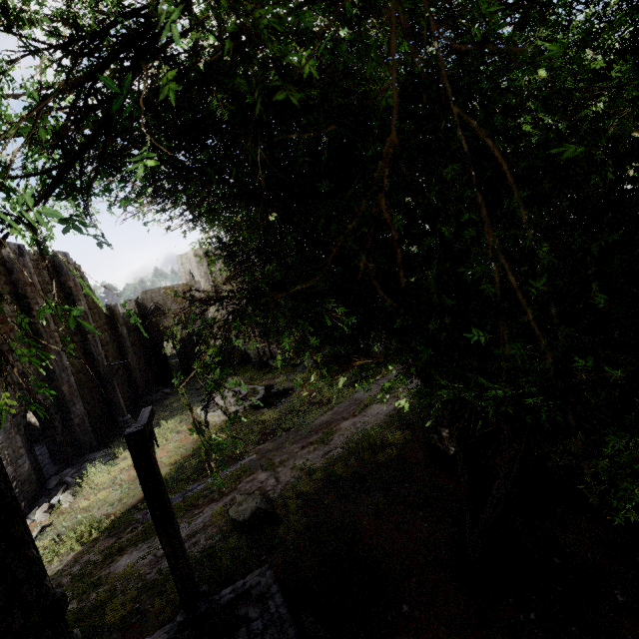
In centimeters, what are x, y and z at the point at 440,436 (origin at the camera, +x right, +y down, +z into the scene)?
(415, 401, 1092)

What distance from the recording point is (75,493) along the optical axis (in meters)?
14.3

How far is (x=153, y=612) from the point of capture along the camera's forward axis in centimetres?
794

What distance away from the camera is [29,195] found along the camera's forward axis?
1.06 metres

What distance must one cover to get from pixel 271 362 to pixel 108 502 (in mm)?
15434

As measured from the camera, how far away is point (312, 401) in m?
17.9

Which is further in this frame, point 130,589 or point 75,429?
point 75,429

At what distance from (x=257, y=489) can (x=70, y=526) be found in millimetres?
7488

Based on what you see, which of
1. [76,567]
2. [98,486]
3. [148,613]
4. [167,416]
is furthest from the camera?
[167,416]

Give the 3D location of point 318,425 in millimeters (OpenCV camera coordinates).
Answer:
(-71, 5057, 15195)

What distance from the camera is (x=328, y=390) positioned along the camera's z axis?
19.0m

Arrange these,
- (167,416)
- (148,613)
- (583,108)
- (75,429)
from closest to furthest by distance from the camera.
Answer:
(583,108) < (148,613) < (75,429) < (167,416)

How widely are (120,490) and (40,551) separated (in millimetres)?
2894

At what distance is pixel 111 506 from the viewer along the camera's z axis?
12883 mm

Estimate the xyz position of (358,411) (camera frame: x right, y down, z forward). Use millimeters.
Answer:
(1918, 4492, 15539)

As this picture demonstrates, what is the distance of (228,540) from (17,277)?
1707cm

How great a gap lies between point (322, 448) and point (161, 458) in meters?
8.36

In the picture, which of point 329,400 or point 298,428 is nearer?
point 298,428

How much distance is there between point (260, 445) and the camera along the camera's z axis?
1474 centimetres

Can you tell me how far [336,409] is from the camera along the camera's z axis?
635 inches

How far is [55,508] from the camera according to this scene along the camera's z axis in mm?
13570

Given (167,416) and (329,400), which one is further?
(167,416)

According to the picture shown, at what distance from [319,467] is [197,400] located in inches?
577
